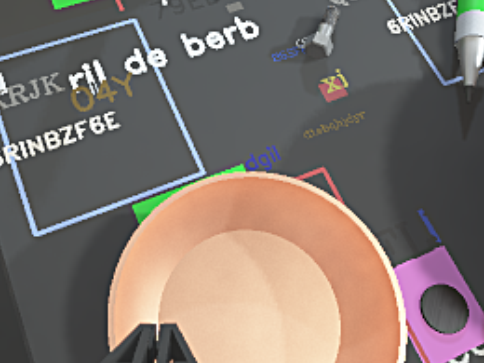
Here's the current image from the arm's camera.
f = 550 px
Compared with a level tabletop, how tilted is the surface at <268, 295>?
0°
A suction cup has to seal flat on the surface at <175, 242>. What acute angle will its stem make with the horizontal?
43°
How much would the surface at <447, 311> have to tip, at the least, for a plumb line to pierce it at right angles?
0°
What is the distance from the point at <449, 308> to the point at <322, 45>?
0.139 metres
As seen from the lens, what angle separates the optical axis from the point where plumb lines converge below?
23°
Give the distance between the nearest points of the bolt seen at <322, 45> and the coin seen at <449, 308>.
0.124 metres
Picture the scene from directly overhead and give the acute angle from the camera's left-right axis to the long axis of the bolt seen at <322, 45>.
68°
